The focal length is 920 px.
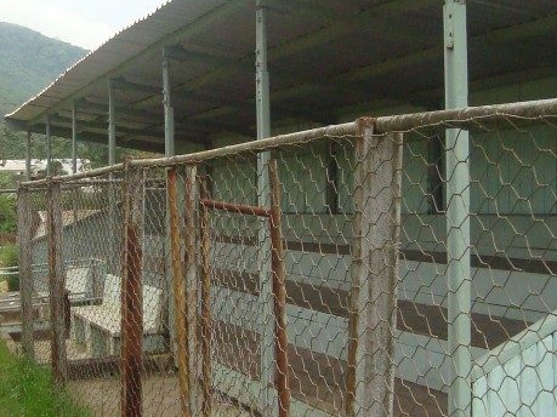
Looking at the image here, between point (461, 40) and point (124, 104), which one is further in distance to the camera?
point (124, 104)

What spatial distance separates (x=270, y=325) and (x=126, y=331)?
64.7 inches

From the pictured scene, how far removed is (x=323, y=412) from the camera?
518 cm

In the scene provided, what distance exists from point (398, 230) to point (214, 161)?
4.50 feet

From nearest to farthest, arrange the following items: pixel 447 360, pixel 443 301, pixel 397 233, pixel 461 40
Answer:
1. pixel 397 233
2. pixel 461 40
3. pixel 447 360
4. pixel 443 301

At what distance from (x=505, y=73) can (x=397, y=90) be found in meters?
1.70

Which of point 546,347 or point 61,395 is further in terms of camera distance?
point 61,395

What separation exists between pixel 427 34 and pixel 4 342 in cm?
518

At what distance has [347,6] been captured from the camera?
6991 millimetres

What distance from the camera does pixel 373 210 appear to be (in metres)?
2.38

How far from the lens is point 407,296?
9.13m

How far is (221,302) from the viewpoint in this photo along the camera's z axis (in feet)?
22.5

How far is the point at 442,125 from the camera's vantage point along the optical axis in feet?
7.27

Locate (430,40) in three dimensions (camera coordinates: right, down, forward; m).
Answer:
(1.29, -1.45, 8.09)

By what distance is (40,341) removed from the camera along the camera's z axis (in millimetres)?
8795

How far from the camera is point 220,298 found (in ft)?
22.8

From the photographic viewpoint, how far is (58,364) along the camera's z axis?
253 inches

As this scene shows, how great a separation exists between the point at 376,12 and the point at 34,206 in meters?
3.57

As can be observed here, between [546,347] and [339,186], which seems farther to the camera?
[339,186]

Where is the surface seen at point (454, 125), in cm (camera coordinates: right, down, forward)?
(41, -20, 223)

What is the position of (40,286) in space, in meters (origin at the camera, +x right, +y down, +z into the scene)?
(-2.82, 0.93, 10.77)

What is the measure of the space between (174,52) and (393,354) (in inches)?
276

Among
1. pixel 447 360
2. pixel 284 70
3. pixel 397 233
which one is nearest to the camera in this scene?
pixel 397 233
